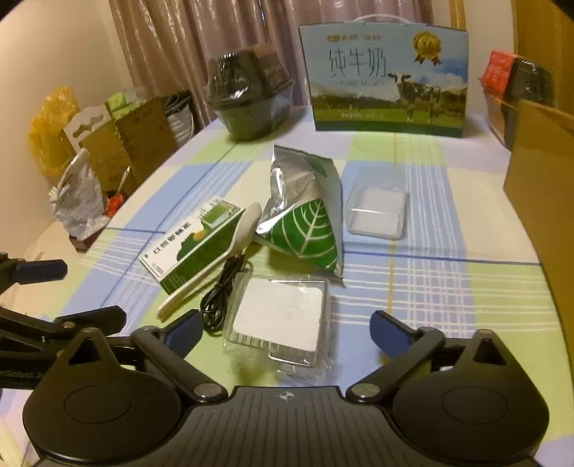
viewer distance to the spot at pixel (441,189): 286 mm
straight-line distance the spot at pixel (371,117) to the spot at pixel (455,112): 151 mm
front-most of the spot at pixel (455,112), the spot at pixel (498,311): the spot at pixel (498,311)
